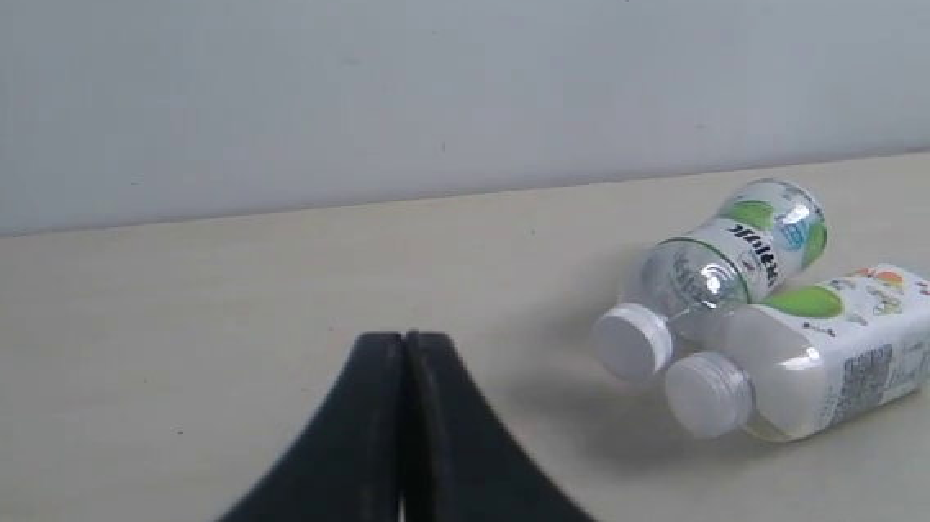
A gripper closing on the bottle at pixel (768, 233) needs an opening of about 5.2 cm.
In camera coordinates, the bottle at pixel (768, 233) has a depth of 48.6 cm.
